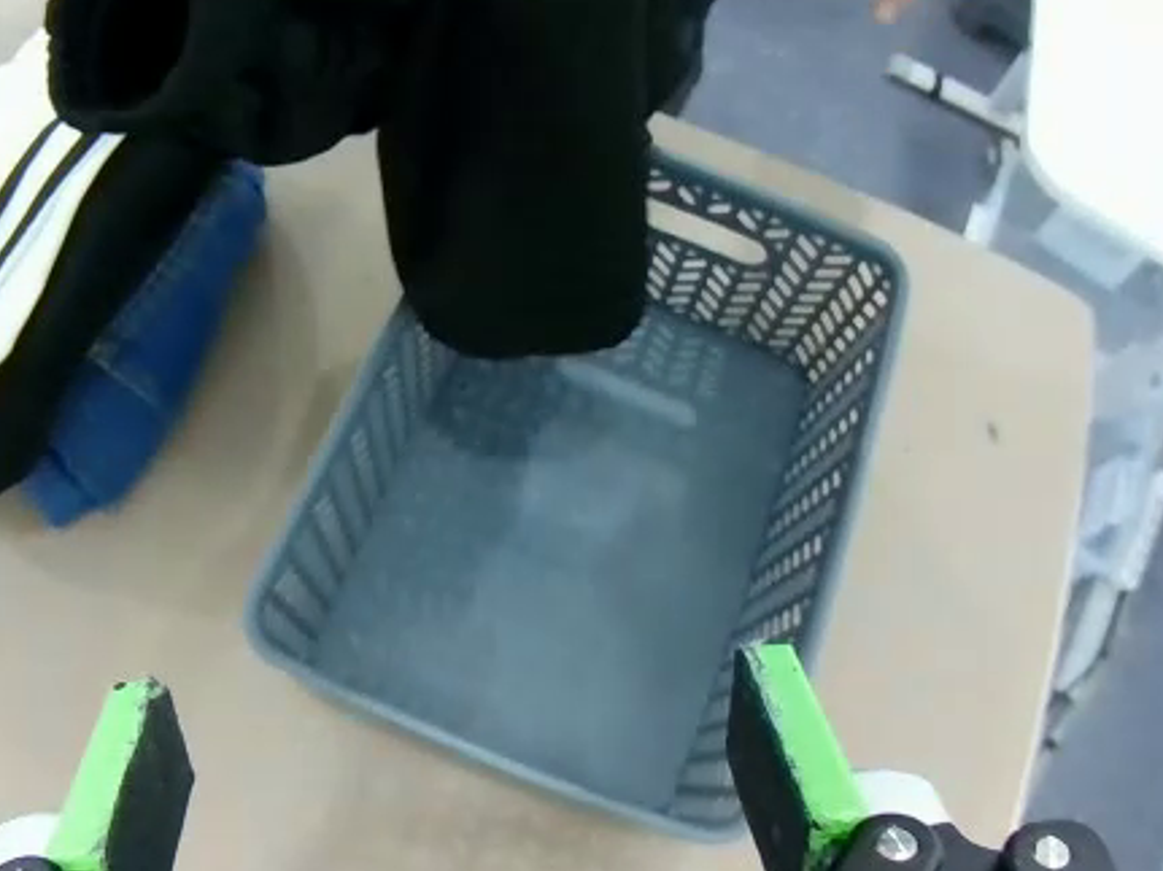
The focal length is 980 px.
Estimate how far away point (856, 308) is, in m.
0.50
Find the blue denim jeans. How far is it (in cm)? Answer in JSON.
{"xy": [133, 386], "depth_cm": 48.9}
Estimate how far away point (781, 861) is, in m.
0.11
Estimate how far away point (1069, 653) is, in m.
1.42
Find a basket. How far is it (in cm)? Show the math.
Location: (530, 559)
Edges: (475, 758), (724, 181)
Size in the image = √((724 − 475)² + (758 − 181)²) = 628 px
Actual size ≈ 31.8 cm
Depth = focal length × actual size ÷ size in the image = 980 × 31.8 ÷ 628 = 49.6 cm
